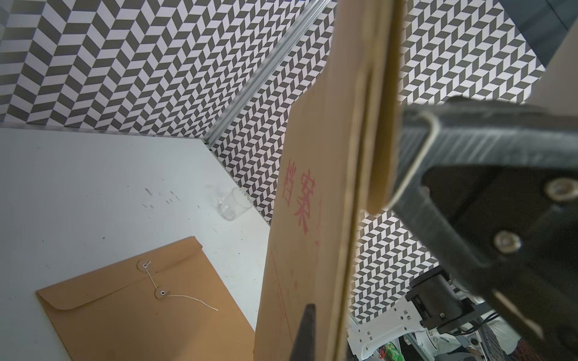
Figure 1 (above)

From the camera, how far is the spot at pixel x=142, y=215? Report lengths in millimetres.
429
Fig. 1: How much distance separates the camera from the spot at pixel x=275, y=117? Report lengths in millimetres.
727
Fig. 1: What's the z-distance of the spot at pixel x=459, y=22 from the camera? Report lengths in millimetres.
560
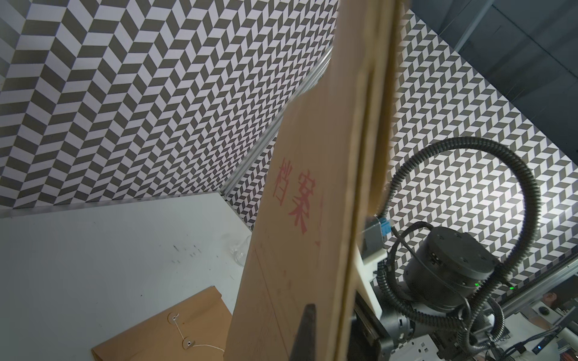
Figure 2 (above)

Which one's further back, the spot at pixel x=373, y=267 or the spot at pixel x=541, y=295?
spot at pixel x=541, y=295
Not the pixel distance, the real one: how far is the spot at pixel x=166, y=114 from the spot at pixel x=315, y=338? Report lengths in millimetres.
534
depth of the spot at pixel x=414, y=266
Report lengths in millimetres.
210
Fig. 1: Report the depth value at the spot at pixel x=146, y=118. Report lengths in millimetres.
530
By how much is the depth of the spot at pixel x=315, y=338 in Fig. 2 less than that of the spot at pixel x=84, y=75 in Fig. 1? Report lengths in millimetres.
301
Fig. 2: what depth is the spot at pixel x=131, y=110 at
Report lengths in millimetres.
396
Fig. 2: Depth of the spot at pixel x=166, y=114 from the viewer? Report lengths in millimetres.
450
